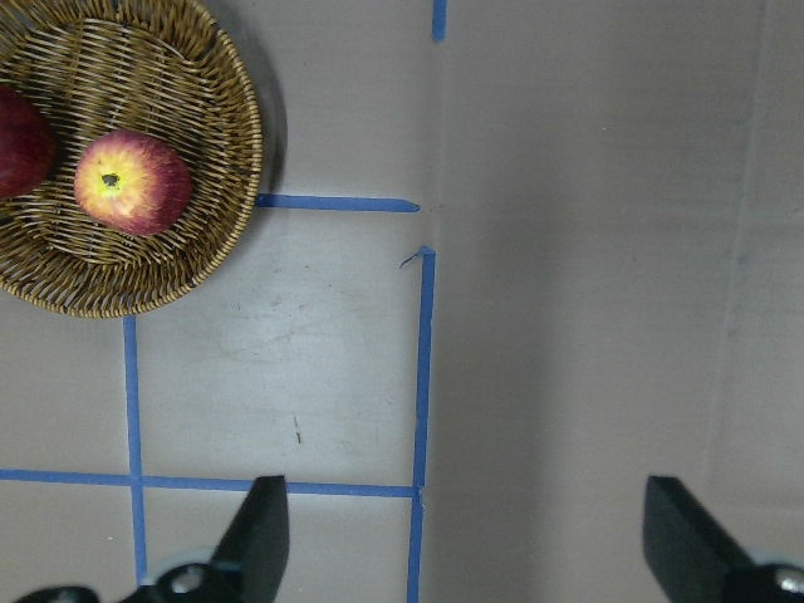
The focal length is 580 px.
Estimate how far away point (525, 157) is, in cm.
43.9
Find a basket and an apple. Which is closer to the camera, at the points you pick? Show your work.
Basket: pixel (189, 76), depth: about 42.6 cm
Apple: pixel (132, 181), depth: about 37.3 cm
Comparison: 37.3 < 42.6
Closer to the camera: apple
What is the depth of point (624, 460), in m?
0.480
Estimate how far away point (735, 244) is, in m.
0.449
